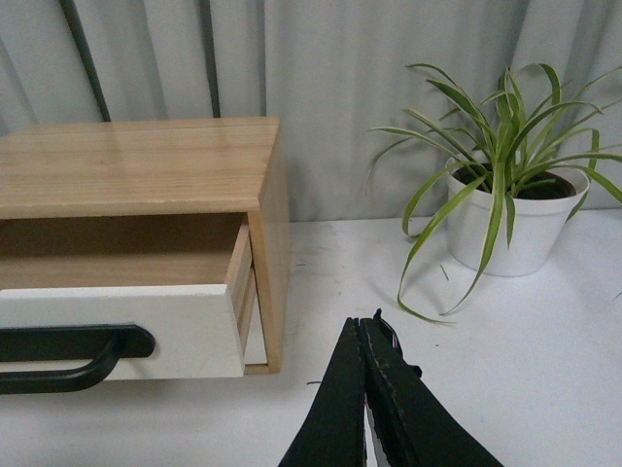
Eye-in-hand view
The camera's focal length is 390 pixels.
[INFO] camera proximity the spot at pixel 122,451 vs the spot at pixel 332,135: The spot at pixel 122,451.
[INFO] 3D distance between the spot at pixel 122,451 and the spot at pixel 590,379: 0.477 m.
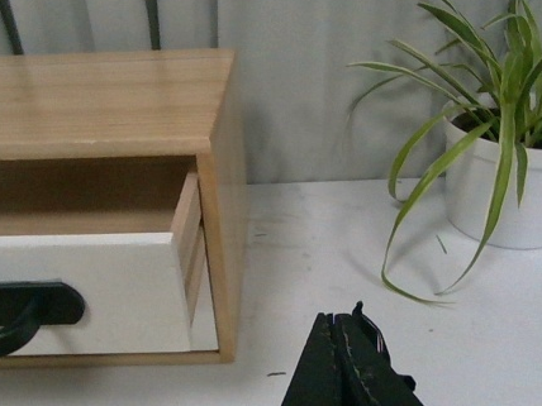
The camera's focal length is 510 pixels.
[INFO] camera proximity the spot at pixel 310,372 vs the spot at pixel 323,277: The spot at pixel 310,372.
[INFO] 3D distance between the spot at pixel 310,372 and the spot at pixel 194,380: 0.374 m.
